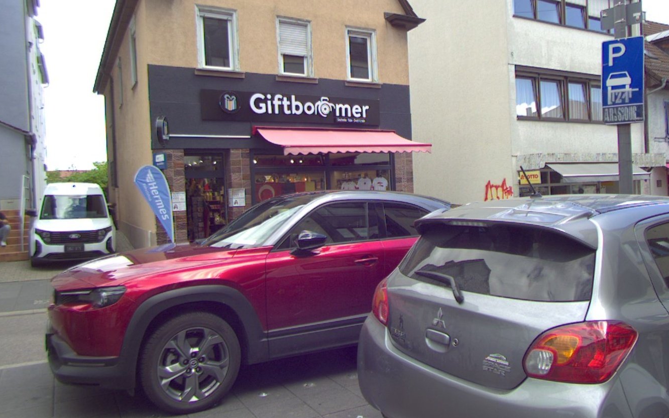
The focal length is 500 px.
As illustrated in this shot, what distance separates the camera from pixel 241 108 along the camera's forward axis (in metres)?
12.1

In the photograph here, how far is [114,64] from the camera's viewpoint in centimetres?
1625

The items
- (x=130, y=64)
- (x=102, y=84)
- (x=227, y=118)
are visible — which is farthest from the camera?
(x=102, y=84)

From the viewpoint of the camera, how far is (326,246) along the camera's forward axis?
4167mm

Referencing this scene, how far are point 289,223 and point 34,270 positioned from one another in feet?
30.5

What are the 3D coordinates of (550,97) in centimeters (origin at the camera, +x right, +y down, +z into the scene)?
(824, -408, 1855)

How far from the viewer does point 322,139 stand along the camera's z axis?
39.0 feet

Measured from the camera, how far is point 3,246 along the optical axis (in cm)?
1238

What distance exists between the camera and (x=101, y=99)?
853 inches

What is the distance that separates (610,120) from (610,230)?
4053 millimetres

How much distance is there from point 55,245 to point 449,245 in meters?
11.1

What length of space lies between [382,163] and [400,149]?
0.76 m

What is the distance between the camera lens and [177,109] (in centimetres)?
1142

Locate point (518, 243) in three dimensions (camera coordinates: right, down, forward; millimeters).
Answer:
(845, 151, 2251)

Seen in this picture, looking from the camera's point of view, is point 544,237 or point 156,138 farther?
point 156,138

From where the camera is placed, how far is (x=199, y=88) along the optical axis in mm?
11688

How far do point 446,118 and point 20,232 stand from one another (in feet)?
48.0

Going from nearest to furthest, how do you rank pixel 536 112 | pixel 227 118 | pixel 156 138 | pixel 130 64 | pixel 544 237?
1. pixel 544 237
2. pixel 156 138
3. pixel 227 118
4. pixel 130 64
5. pixel 536 112

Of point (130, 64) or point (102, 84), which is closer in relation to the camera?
point (130, 64)

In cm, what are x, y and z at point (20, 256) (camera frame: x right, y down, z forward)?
(-752, 109, 1219)

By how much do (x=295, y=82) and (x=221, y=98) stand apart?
2040mm

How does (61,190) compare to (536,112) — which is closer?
(61,190)

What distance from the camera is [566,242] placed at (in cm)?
211
